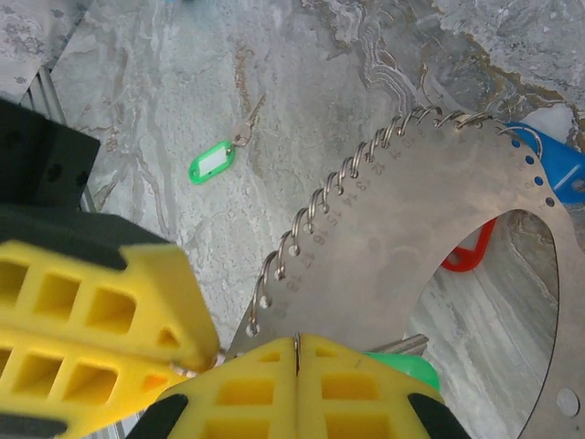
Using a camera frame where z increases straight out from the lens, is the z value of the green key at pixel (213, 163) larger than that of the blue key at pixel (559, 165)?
yes
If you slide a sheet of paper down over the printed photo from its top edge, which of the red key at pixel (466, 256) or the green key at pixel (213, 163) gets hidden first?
the green key
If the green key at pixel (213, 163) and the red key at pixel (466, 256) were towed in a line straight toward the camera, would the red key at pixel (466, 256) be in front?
yes
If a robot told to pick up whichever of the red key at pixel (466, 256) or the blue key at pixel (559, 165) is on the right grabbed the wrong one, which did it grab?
the red key
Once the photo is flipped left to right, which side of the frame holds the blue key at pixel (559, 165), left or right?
left
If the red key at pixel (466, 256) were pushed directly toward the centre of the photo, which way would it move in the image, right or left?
left
